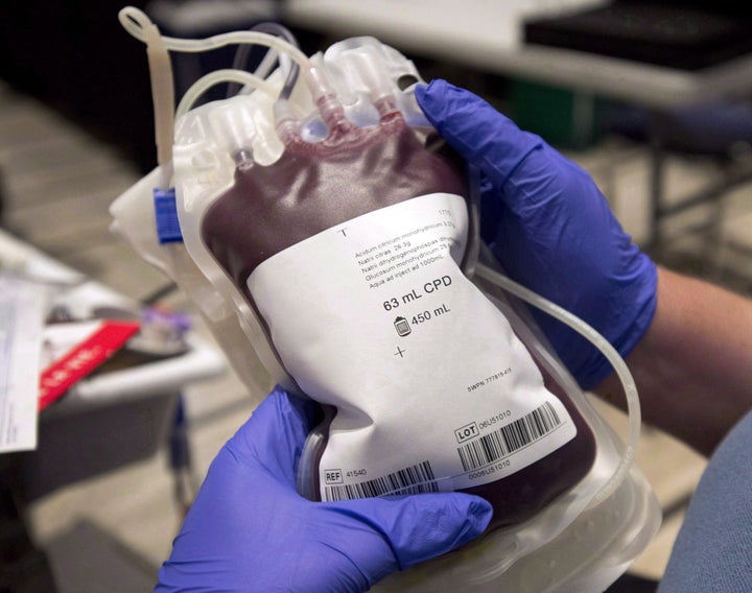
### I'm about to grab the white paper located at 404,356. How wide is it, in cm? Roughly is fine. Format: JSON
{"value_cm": 9}

